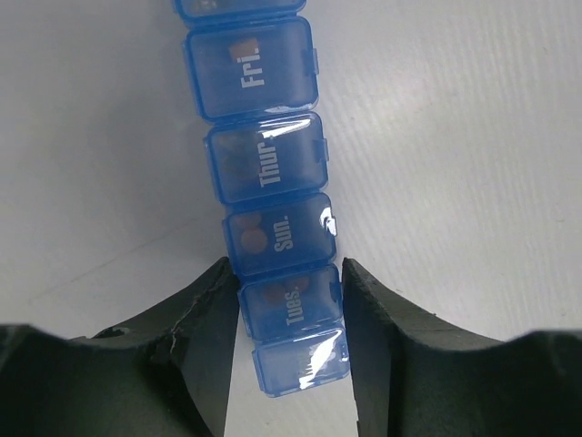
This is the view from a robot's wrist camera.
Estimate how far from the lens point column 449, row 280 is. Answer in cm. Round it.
Around 17 centimetres.
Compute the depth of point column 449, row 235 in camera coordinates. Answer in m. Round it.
Around 0.16 metres.
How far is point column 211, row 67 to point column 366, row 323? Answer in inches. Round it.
Around 3 inches.
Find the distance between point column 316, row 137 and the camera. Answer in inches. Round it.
Around 5 inches.
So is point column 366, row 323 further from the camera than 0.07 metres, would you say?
Yes.
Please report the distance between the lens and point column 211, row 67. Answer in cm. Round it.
Around 11 centimetres.
